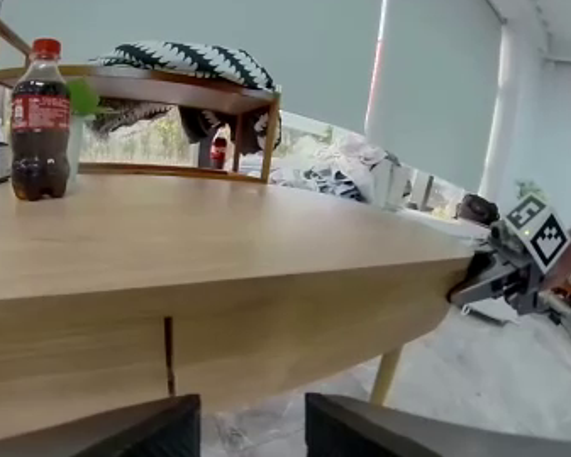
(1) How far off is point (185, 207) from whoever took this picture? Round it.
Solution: In camera coordinates, point (185, 207) has a depth of 24 cm.
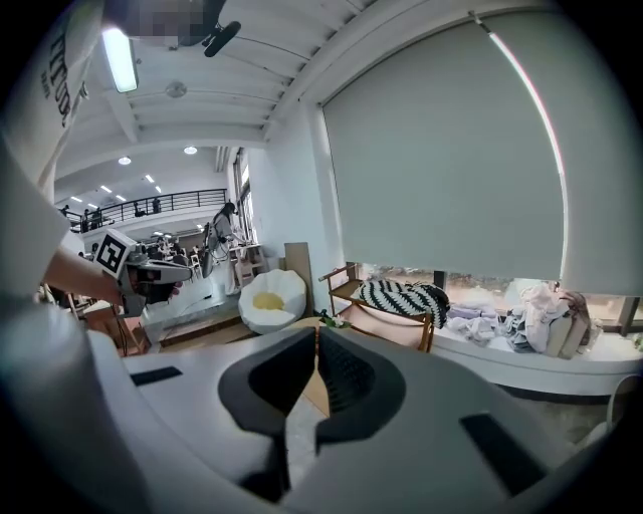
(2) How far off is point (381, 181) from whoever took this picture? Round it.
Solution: In camera coordinates, point (381, 181) has a depth of 110 cm.
